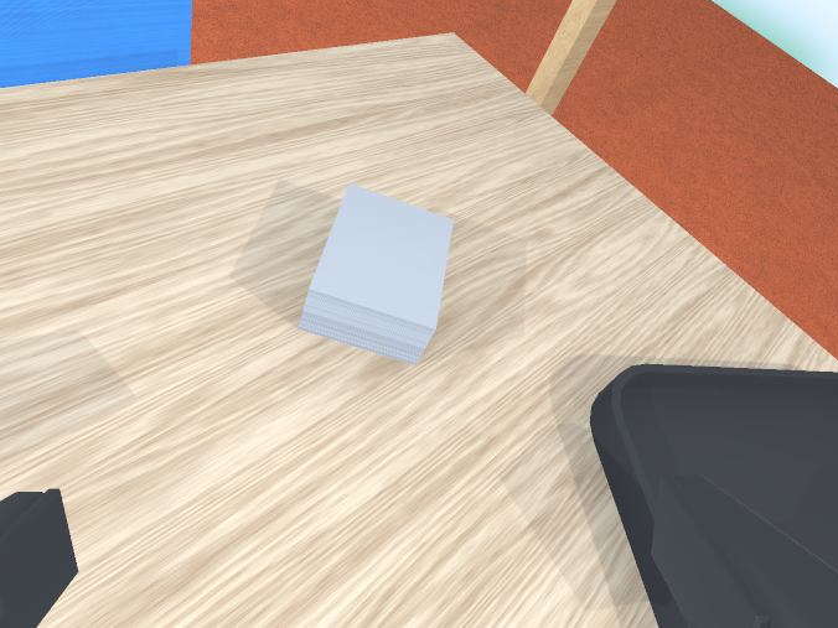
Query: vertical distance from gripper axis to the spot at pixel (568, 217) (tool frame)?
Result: up by 12 millimeters
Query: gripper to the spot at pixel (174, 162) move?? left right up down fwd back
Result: left by 93 millimeters / up by 46 millimeters / forward by 170 millimeters
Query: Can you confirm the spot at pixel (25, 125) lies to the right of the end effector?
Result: no
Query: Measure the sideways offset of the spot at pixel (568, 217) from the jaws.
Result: right by 89 millimeters
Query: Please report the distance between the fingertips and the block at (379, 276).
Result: 122 millimeters
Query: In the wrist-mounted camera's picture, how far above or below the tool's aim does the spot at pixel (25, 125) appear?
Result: up by 61 millimeters
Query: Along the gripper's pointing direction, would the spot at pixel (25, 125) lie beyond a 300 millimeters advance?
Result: no
